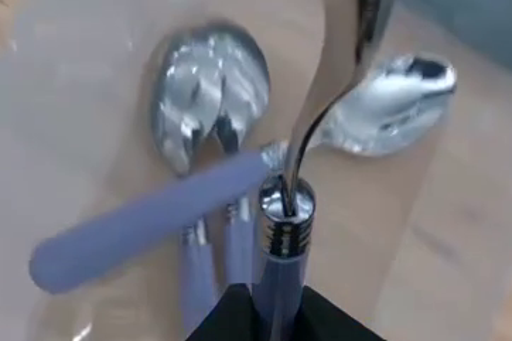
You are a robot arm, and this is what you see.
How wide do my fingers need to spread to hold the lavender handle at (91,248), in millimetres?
16 mm
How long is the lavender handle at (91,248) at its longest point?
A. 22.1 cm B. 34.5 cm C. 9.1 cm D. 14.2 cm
C
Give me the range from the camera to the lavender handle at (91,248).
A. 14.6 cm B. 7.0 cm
A
